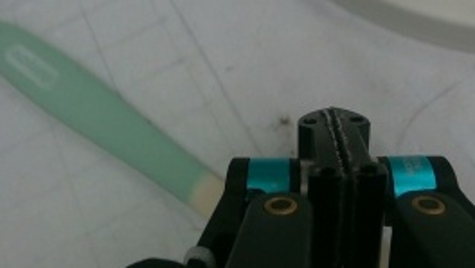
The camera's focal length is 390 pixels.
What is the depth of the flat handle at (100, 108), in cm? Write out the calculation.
Physical size ≈ 1.7 cm
Endpoints: (83, 133), (113, 91)
Apparent size = √((113 - 83)² + (133 - 91)²) = 52 px
Distance from the camera = focal length × physical size / apparent size = 390 × 1.7 / 52 = 12.8 cm
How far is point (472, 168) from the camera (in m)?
0.108
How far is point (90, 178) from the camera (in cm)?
11.8
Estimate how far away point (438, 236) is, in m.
0.061
